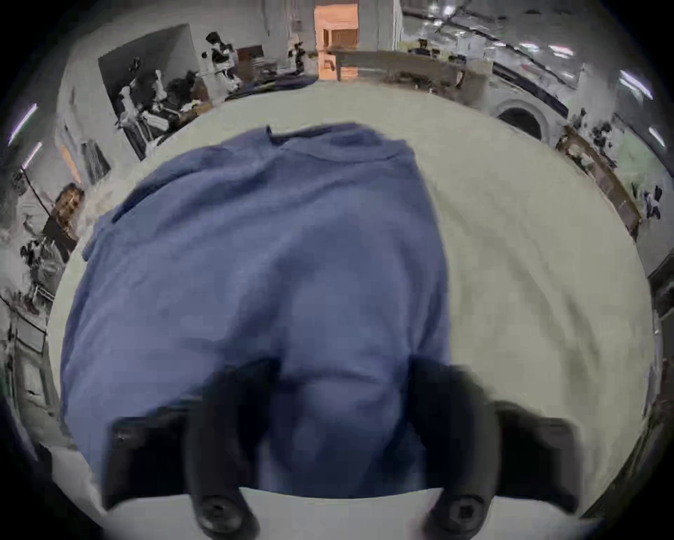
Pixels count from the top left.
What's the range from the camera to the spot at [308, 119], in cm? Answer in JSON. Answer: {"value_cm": 24.6}
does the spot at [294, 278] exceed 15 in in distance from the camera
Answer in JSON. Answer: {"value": false}
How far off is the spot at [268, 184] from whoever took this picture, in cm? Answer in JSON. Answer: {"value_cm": 17.9}
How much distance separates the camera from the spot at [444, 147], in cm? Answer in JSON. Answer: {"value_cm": 20.0}
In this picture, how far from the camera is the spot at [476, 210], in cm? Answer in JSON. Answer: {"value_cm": 14.3}
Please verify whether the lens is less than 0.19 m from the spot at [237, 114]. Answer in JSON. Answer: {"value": false}
